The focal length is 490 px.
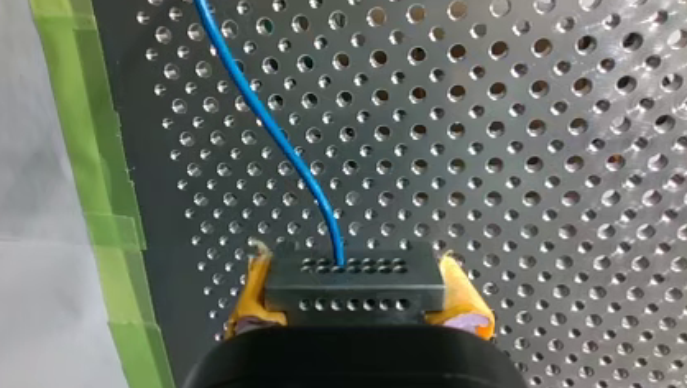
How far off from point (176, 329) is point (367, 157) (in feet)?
0.666

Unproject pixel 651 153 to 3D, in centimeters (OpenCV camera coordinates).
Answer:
(15.7, -2.0, 25.3)

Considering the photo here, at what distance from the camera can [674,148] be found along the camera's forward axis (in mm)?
250

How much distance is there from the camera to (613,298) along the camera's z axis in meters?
0.288

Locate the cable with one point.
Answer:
(273, 129)

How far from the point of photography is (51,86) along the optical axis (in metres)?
0.308

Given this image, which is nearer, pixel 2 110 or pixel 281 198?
pixel 281 198

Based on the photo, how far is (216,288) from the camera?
1.131ft

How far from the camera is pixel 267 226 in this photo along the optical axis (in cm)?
31.9

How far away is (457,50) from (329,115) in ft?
0.254

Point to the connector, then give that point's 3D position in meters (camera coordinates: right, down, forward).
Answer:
(354, 301), at (0.003, 0.027, 0.121)

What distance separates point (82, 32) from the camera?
289 mm

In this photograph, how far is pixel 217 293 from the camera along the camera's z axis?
346mm

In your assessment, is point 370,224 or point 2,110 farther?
point 2,110

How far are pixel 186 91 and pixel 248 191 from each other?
6.9 centimetres

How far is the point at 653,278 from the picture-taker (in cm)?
28.1

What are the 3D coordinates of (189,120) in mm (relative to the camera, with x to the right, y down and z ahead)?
(-92, -44, 298)

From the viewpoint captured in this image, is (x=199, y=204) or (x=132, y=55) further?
(x=199, y=204)

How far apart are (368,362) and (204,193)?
0.254 metres
